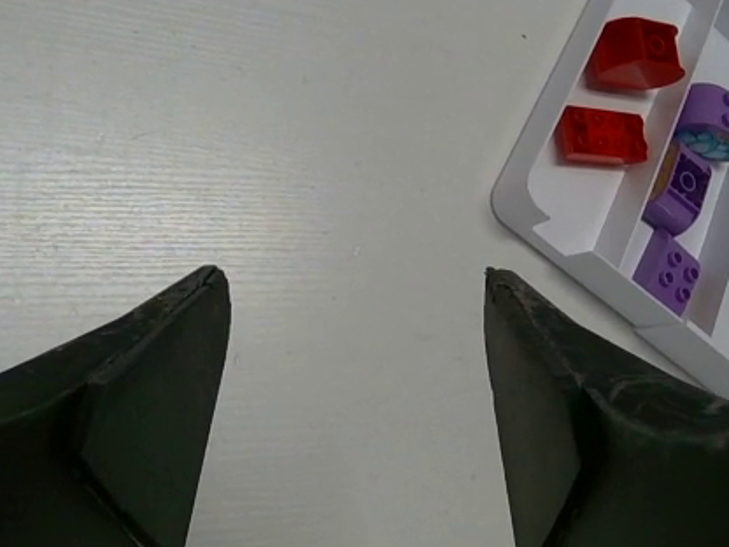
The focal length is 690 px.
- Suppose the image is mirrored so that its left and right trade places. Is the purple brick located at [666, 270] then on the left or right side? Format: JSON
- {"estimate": "left"}
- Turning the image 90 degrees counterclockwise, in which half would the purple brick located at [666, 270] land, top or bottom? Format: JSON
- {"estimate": "top"}
